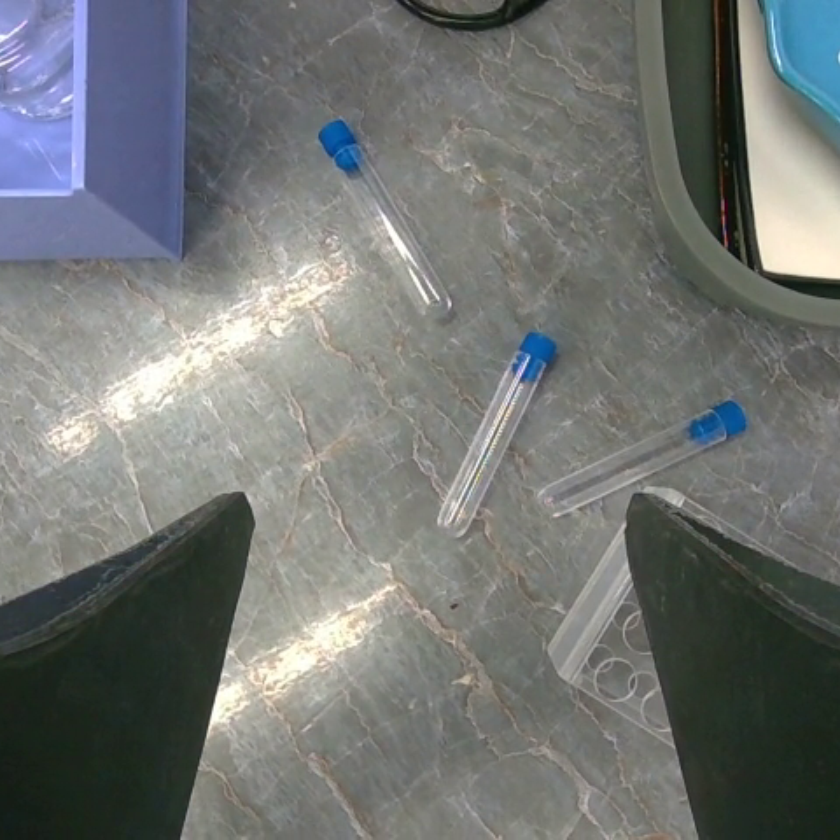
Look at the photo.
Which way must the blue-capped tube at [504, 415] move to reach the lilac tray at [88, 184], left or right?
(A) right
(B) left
B
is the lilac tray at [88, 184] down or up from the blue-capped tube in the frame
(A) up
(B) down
A
